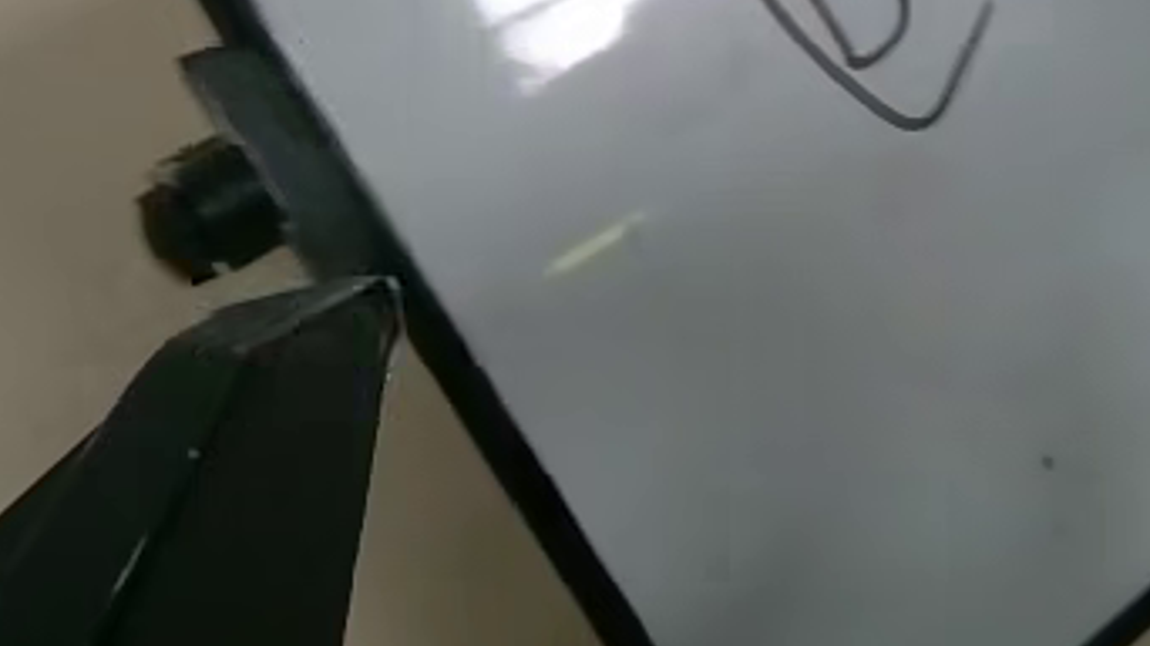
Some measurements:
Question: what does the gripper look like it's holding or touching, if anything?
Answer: the dark jaw's tip looks to be up against the edge of a shiny pale panel.

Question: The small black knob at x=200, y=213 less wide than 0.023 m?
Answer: Yes

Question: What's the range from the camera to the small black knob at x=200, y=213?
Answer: As far as I can tell, the small black knob at x=200, y=213 is 0.133 m from the camera.

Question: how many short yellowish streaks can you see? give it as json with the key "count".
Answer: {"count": 1}

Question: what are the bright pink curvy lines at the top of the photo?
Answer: they're dark grey, not pink

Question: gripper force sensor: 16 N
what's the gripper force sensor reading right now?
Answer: the gripper force sensor reads 16 N.

